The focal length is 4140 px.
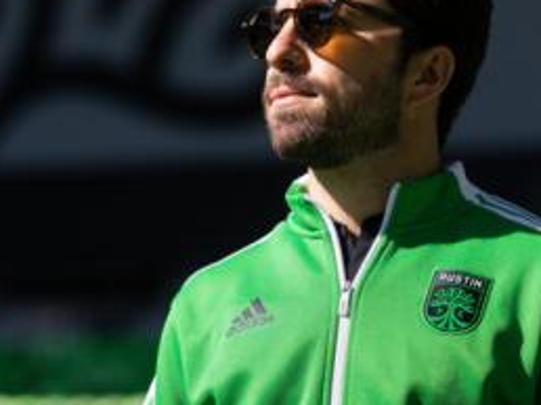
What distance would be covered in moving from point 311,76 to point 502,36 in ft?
80.9

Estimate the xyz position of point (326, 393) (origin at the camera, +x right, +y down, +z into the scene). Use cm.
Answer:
(6, 20, 439)

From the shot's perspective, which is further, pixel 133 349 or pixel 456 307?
pixel 133 349

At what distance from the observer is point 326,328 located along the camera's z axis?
4434mm

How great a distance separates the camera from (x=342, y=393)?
437cm

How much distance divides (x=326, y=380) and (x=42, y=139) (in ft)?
89.6

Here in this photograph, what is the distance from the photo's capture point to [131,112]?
31277 mm

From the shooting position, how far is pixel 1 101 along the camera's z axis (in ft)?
105

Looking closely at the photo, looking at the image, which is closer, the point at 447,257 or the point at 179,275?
the point at 447,257

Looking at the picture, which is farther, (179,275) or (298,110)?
(179,275)

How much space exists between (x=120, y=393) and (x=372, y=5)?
2180cm

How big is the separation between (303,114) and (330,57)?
0.22 ft

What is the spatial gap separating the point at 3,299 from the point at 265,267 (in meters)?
27.4

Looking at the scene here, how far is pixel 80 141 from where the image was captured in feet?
104

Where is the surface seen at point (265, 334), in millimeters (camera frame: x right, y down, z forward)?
(-6, 143, 4484)

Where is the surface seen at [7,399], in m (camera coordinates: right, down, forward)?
(-1.65, 1.24, 25.97)

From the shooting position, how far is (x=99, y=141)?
3143 cm

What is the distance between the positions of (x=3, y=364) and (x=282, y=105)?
929 inches

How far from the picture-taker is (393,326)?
439 cm

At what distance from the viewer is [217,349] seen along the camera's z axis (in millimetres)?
4545

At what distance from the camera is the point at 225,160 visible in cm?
3035
